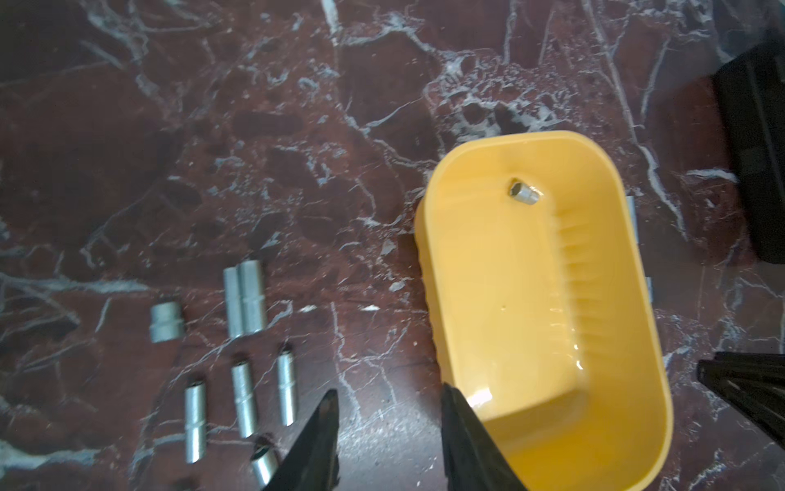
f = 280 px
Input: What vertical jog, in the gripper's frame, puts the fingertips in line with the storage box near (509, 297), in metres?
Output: down by 0.07 m
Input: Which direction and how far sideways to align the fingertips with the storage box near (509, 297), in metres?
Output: right by 0.11 m
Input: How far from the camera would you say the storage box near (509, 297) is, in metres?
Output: ~0.25 m
